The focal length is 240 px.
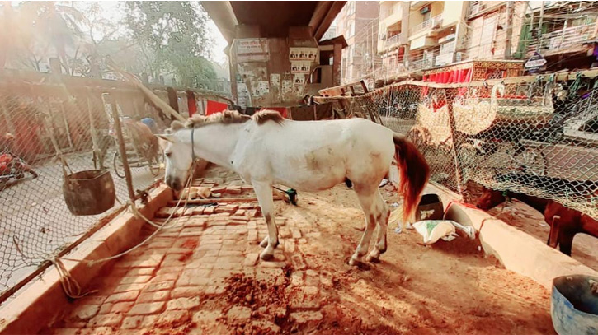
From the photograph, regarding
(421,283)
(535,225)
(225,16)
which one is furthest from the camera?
(225,16)

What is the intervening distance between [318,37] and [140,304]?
32.3ft

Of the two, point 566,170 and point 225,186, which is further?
point 225,186

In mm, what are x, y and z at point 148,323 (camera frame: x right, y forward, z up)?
(-1277, 2055, -1326)

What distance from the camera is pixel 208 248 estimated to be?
125 inches

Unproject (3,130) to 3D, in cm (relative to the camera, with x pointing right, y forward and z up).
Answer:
(-705, 580, 89)

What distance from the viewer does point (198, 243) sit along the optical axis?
3305 millimetres

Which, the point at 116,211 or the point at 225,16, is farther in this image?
the point at 225,16

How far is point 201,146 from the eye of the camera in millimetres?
3096

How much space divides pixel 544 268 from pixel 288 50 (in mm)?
7554

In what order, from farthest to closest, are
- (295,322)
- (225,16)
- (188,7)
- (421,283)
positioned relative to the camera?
(188,7) > (225,16) > (421,283) > (295,322)

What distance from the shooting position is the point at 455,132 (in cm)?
381

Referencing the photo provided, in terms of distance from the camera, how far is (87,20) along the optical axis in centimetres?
1434

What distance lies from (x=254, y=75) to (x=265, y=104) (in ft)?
3.16

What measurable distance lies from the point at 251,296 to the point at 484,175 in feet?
11.7

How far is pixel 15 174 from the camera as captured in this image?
5652 millimetres

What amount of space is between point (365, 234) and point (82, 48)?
2182 cm

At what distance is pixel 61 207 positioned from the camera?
475 cm

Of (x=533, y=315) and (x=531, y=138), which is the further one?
(x=531, y=138)

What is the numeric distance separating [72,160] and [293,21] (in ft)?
22.0

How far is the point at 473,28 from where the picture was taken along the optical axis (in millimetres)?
19234

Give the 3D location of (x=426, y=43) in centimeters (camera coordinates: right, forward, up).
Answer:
(1272, 2433, 1248)

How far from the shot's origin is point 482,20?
1814 centimetres
